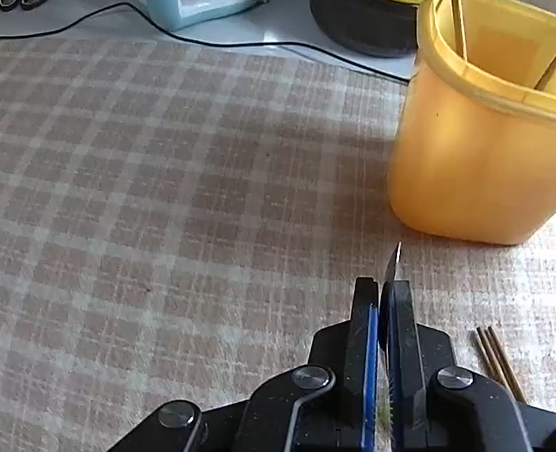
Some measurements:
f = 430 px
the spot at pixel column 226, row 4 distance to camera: 16.2 in
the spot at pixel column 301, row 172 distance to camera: 12.4 in
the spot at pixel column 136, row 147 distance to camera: 12.6 in
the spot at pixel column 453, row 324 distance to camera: 10.0 in
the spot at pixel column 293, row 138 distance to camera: 13.1 in
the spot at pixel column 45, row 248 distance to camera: 10.5 in
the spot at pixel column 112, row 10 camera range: 16.9 in
